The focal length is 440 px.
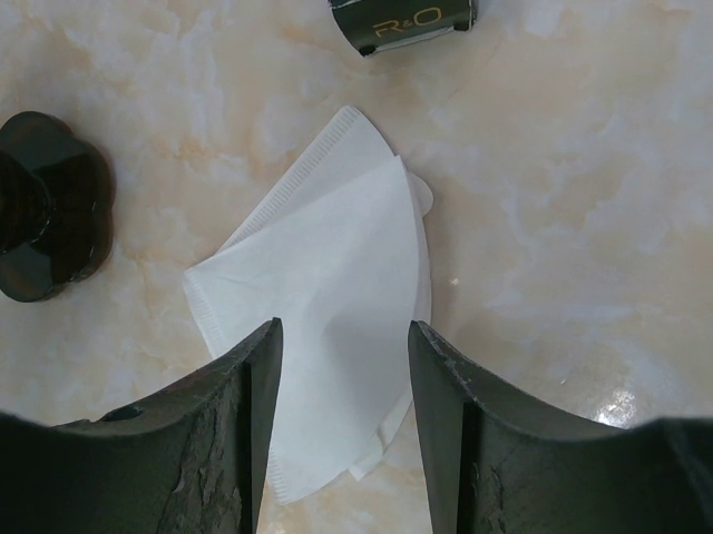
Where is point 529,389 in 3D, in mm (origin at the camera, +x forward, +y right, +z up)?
(170, 68, -47)

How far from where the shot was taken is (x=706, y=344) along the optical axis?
0.153m

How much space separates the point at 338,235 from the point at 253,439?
9.4 cm

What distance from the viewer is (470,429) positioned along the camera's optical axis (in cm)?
7.4

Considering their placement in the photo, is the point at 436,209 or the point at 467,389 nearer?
the point at 467,389

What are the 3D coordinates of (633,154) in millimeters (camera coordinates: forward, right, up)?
(158, 101, 43)

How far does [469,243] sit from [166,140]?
152 millimetres

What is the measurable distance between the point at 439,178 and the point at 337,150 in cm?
4.6

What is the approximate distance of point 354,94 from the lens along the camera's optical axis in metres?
0.185

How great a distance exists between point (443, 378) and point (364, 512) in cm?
12.7

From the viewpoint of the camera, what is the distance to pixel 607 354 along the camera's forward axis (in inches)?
6.38

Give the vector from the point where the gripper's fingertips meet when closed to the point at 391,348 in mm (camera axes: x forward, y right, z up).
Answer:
(16, 17, -9)

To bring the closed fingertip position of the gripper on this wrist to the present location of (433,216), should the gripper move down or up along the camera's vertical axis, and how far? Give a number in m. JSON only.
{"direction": "up", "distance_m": 0.042}

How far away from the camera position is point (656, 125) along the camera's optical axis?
0.155 metres

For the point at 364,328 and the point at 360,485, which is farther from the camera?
the point at 360,485

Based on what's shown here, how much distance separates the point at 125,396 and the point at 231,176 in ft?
0.415

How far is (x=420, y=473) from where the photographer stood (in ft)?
0.599

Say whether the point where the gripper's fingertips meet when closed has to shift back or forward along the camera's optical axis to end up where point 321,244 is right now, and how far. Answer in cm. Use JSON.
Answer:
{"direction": "forward", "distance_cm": 3.1}

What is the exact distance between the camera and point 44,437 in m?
0.037

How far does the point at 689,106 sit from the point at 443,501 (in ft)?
0.518

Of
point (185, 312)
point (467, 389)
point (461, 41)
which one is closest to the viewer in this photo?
point (467, 389)

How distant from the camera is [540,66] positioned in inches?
6.50

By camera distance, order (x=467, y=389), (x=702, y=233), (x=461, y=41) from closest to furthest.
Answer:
(x=467, y=389), (x=702, y=233), (x=461, y=41)

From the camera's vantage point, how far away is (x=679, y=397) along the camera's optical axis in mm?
156

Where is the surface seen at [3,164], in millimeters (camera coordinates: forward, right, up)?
(186, -152, 46)

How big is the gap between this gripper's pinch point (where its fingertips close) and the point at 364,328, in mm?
21

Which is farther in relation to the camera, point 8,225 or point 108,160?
point 108,160
